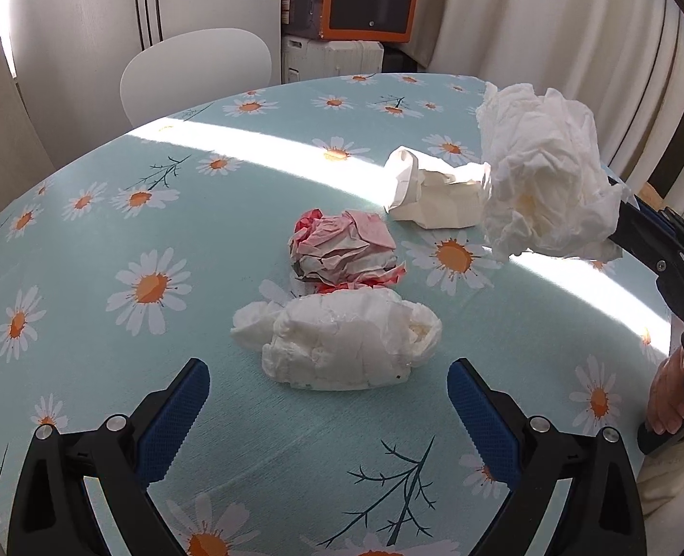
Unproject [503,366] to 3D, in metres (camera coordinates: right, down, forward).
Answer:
(0.093, 0.050, 0.147)

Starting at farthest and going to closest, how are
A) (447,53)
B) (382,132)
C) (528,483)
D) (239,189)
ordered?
1. (447,53)
2. (382,132)
3. (239,189)
4. (528,483)

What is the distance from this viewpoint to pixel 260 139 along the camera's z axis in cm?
25.6

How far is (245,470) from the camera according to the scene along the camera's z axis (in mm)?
105

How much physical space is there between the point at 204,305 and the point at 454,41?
1243 millimetres

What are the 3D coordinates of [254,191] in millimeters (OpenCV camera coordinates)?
(-65, -65, 209)

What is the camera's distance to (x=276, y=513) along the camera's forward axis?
0.313 feet

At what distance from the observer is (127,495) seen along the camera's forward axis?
0.037m

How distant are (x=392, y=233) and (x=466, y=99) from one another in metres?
0.401

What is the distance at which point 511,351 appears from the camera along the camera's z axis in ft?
0.502

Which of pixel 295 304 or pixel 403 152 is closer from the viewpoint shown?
pixel 295 304

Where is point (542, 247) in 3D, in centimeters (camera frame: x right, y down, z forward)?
(7.0, -1.1, 8.6)

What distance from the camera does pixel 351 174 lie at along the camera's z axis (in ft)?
0.757

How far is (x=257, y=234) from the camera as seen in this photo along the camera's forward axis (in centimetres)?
18.4

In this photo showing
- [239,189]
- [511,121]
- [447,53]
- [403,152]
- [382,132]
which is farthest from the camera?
[447,53]

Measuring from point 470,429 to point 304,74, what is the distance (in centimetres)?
118.7

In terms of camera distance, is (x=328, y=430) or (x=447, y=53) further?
(x=447, y=53)

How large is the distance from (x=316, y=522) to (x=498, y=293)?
0.168m

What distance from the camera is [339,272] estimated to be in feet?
0.448

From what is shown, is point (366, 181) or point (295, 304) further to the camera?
point (366, 181)

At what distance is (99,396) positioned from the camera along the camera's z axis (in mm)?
109

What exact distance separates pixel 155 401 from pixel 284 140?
249 mm

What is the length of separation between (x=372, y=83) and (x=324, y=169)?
275mm
